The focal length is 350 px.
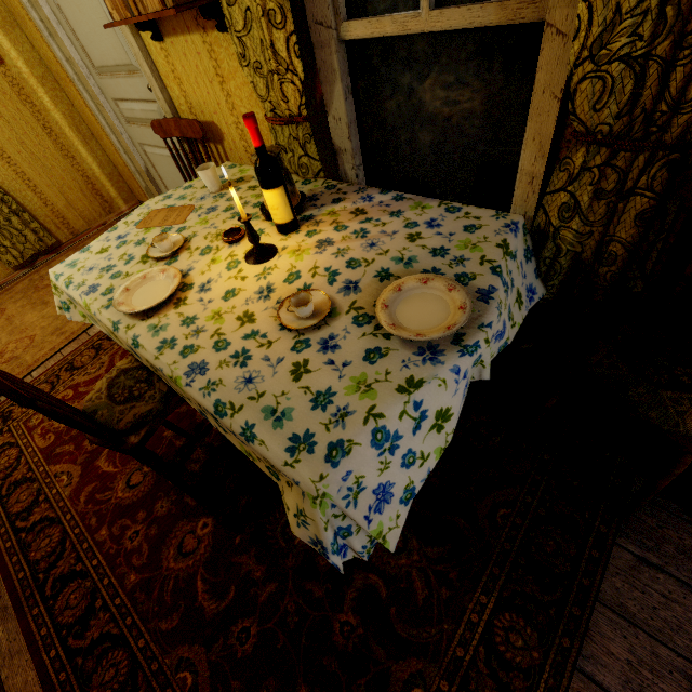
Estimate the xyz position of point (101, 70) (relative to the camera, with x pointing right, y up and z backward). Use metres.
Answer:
(-2.08, 2.34, -2.95)

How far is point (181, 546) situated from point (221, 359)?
109 cm

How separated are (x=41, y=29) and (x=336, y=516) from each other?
4400 millimetres

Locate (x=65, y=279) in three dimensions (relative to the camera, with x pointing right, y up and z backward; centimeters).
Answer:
(-140, 33, -173)

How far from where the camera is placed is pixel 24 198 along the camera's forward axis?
11.8 ft

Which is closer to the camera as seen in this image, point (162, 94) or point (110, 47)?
point (162, 94)

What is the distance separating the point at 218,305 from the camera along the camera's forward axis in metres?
1.36

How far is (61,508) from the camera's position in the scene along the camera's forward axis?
6.21 ft

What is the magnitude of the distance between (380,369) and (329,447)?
27 cm

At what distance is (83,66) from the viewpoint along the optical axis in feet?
9.91

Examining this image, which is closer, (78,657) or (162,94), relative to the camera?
(78,657)

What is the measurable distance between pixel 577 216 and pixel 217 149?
245cm

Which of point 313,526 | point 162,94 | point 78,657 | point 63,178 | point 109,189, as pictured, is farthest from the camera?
point 109,189

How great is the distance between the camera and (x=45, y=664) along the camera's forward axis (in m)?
1.45

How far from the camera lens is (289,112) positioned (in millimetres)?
1725

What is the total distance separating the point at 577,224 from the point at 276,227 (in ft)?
3.98

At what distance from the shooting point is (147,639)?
1.44m

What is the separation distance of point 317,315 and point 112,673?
165 centimetres

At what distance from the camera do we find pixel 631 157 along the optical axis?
3.48 ft

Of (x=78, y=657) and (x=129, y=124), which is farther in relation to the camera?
(x=129, y=124)

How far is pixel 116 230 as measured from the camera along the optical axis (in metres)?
1.98

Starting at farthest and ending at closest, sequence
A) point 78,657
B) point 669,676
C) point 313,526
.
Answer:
point 78,657 → point 669,676 → point 313,526

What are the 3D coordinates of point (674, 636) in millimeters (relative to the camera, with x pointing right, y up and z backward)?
(1105, -978, -1165)
